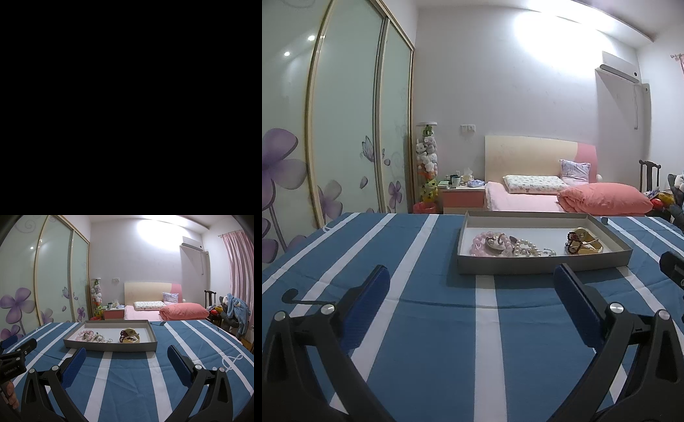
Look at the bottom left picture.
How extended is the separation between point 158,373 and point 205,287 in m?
3.17

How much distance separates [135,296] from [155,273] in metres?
0.77

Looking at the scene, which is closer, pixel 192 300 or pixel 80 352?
pixel 80 352

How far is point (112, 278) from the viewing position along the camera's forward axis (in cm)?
217.3

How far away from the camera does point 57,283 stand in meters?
1.08

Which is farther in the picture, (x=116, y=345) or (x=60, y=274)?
(x=60, y=274)

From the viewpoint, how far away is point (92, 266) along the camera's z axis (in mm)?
2082

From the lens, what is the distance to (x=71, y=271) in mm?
1325

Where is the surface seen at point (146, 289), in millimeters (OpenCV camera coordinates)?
(458, -679, 2175)

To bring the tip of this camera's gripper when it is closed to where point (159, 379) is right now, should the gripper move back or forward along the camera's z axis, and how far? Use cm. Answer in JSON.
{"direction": "forward", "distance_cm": 4.9}

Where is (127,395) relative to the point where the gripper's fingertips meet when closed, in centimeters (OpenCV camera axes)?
(0.0, 11.3, 1.9)

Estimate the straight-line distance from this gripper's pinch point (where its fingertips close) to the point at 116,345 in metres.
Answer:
0.16

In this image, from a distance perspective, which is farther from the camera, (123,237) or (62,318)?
(123,237)

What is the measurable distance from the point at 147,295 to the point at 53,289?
189.8 centimetres

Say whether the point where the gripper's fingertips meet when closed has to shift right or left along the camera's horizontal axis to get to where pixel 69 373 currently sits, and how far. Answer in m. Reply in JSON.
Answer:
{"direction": "left", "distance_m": 0.050}

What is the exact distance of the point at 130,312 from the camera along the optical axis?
5.882ft

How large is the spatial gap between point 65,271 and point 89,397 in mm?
1698

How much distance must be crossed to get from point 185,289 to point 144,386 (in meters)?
2.69

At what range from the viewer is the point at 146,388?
0.532 ft

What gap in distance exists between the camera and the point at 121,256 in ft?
6.61

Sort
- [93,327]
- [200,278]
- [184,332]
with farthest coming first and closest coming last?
[200,278], [93,327], [184,332]

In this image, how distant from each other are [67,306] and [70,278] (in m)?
0.47

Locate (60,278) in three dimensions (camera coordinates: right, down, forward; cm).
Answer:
(-99.8, -59.4, 114.2)

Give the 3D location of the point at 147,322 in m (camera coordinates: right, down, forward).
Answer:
(0.096, 0.021, 0.462)

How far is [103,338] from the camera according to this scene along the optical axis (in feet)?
1.20

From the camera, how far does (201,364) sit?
0.19 meters

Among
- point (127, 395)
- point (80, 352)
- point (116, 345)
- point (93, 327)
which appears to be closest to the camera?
point (80, 352)
